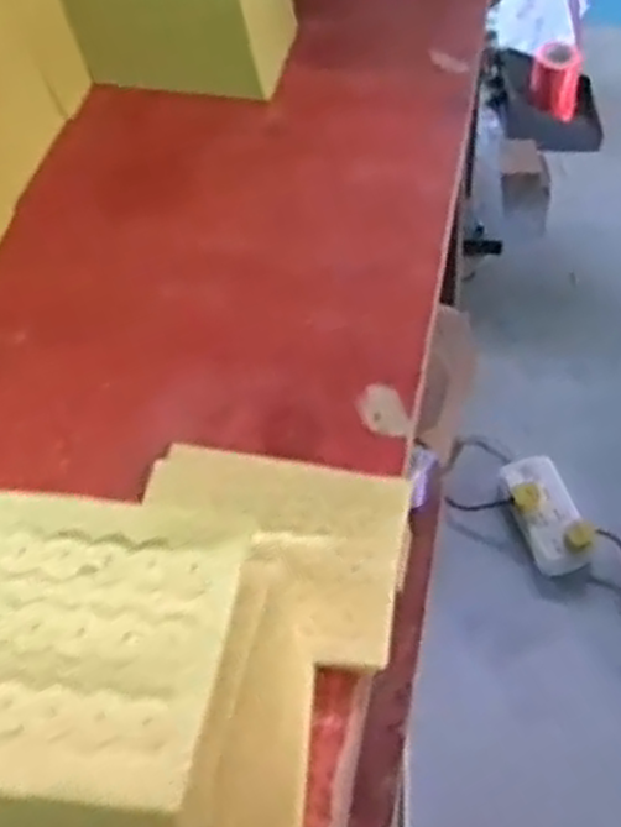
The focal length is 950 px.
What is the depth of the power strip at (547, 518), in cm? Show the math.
Opposite edges: (525, 458), (574, 573)
Actual span ≈ 20.9 cm
Span in the image = √((574 − 525)² + (573 − 458)²) = 125 px
Distance from the camera = focal length × actual span / span in the image = 950 × 20.9 / 125 = 158.8 cm
